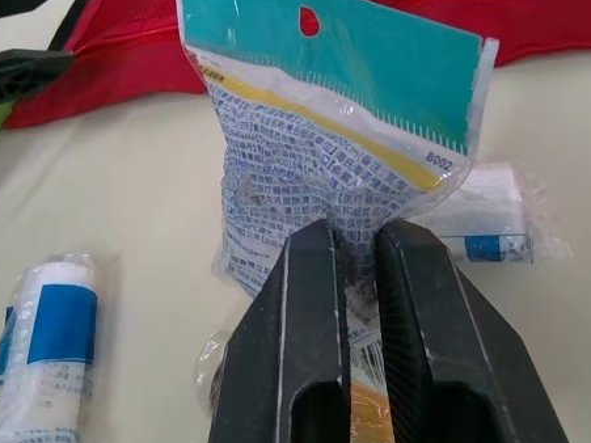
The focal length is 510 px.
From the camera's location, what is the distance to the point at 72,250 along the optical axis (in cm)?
25.2

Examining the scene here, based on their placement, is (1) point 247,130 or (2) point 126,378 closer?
(1) point 247,130

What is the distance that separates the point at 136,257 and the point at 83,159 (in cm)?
8.7

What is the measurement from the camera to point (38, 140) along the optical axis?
12.38 inches

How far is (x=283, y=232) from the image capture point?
105 mm

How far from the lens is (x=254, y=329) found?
0.068 m

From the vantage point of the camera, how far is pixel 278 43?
94 mm

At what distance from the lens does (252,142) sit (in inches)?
4.05

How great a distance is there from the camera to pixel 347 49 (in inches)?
3.44

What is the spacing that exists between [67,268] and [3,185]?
0.121 metres

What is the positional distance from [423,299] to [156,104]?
0.233 m

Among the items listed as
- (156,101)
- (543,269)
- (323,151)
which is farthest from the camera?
(156,101)

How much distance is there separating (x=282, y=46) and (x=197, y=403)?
0.426 feet

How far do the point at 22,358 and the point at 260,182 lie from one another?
148 millimetres

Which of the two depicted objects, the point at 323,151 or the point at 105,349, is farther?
the point at 105,349

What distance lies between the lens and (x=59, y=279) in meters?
0.223

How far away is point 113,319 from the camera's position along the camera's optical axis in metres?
0.217

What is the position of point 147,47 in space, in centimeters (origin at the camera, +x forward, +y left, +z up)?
(27.9, 8.1, 9.5)

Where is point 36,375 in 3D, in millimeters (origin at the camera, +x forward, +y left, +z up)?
(195, 99, -59)

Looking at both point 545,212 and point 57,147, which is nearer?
point 545,212

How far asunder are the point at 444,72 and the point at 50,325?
19.0 centimetres

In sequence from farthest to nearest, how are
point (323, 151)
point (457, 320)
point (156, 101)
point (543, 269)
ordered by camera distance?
point (156, 101) > point (543, 269) > point (323, 151) > point (457, 320)

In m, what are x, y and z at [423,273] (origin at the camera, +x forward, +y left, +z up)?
(0.073, -0.018, -0.007)
